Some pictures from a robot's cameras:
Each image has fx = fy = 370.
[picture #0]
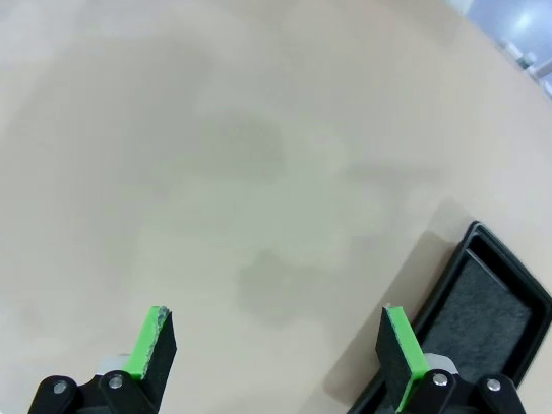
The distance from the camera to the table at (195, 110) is 27.8 centimeters.
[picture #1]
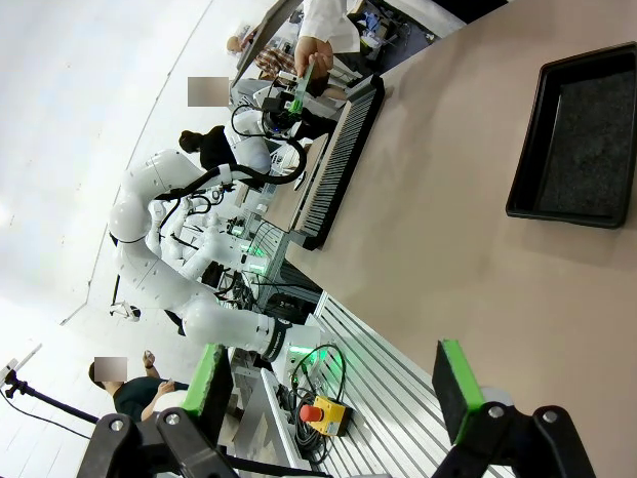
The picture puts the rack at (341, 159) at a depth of 94.4 centimeters.
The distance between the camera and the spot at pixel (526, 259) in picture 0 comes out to 29.9 centimeters.
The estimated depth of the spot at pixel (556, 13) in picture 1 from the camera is 37.0 centimeters.
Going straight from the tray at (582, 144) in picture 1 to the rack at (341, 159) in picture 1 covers 69.8 centimeters.
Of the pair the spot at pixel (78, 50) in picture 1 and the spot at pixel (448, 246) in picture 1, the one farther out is the spot at pixel (78, 50) in picture 1.
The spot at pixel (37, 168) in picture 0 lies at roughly 25.6 centimeters from the camera.
